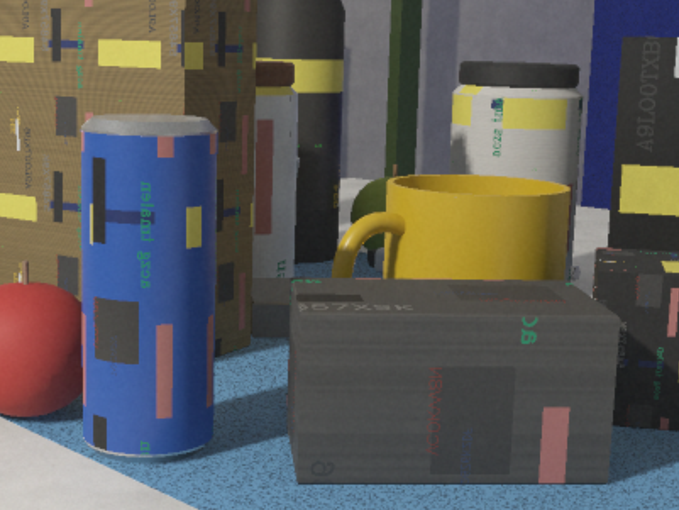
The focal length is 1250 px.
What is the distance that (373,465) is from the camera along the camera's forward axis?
47.2cm

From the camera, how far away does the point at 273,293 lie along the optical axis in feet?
2.36

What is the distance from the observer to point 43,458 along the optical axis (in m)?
0.49

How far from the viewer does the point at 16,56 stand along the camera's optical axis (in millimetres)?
654

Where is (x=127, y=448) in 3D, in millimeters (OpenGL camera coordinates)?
(-83, -75, -483)

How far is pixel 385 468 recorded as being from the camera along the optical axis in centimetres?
47.2

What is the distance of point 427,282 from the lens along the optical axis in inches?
20.66

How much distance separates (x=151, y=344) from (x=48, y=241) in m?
0.21

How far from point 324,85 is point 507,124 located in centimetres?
17.7

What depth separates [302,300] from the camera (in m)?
0.48

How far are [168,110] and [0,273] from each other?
0.492 feet

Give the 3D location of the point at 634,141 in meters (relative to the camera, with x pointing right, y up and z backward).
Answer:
(0.183, 0.070, -0.780)

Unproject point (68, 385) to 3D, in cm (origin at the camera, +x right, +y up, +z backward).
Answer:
(-11.5, -5.6, -52.7)

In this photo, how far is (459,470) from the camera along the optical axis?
1.560ft

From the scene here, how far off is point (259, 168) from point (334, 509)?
36.0 cm

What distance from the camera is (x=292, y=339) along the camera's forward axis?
51.0 cm
